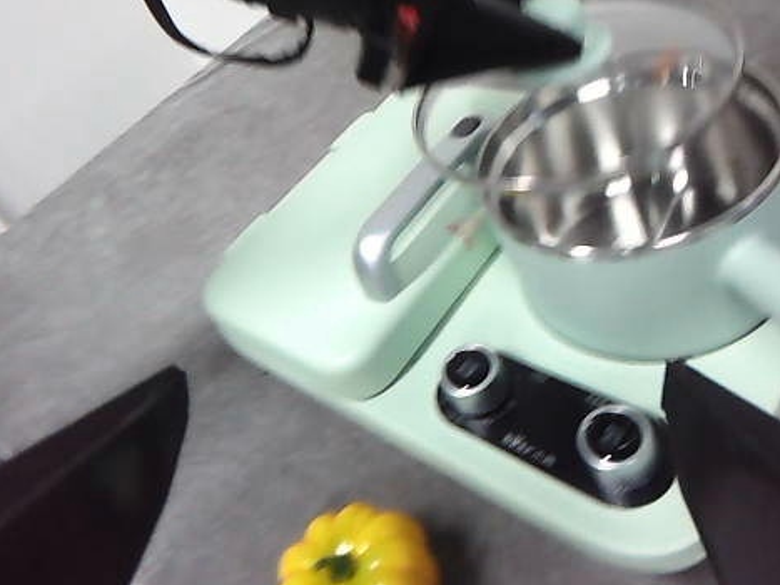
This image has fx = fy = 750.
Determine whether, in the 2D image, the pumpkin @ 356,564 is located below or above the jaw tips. In the 2D image, the pumpkin @ 356,564 is below the jaw tips.
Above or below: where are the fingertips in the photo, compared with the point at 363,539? In the photo, the fingertips are above the point at 363,539.
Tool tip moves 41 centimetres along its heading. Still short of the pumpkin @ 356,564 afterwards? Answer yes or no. no
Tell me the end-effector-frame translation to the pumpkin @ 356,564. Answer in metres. Shift 0.03 metres left, 0.22 metres down and 0.18 metres forward.
